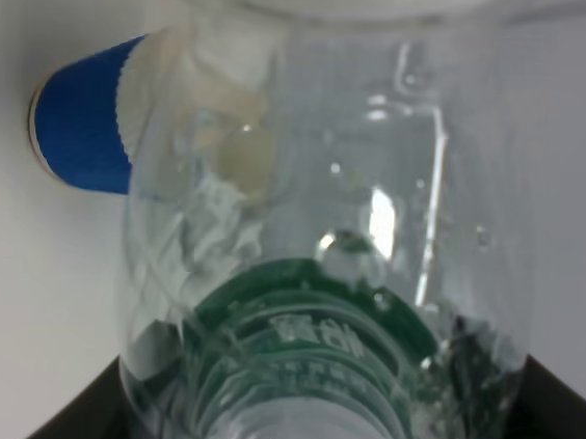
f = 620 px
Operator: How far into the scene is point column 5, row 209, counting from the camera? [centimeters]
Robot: Approximately 27.3 cm
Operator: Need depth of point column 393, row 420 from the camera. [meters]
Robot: Approximately 0.082 m
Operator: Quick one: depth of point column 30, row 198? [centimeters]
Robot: Approximately 28.4 cm
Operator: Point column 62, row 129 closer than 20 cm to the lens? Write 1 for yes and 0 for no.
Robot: 0
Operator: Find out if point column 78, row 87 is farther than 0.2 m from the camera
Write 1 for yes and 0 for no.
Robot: 1
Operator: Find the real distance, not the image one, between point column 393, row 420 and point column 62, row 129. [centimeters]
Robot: Approximately 23.3 cm
